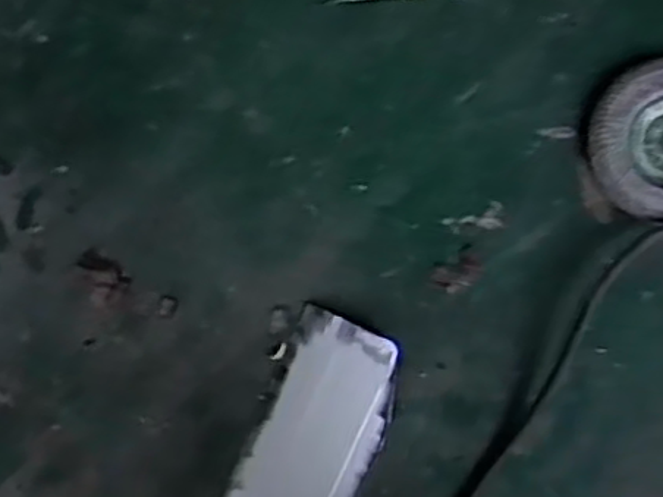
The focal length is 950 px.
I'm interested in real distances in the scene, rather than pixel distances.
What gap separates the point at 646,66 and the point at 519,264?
0.132m

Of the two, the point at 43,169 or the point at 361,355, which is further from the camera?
the point at 43,169

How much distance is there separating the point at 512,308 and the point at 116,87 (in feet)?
0.921

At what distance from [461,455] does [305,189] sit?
0.591 ft

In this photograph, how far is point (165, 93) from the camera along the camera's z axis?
592mm

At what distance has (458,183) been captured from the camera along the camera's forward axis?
55.5 cm

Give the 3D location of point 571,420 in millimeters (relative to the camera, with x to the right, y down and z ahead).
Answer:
(135, 97, 533)

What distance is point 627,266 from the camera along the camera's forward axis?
520 mm

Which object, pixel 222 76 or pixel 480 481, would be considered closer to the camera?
pixel 480 481

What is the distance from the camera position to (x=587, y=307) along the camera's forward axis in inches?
20.39

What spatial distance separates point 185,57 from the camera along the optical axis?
1.943 feet

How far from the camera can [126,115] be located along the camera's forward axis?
594 millimetres

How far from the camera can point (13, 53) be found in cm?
60.6

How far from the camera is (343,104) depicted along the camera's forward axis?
0.574 m

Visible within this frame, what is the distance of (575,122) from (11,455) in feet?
1.297

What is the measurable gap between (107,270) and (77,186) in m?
0.058

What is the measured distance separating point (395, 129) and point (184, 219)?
140 mm

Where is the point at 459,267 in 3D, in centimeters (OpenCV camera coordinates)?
(7.5, 1.1, 55.1)

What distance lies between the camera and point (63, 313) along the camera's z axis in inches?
23.15

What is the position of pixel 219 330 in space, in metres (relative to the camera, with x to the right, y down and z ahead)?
(-0.068, 0.050, 0.570)
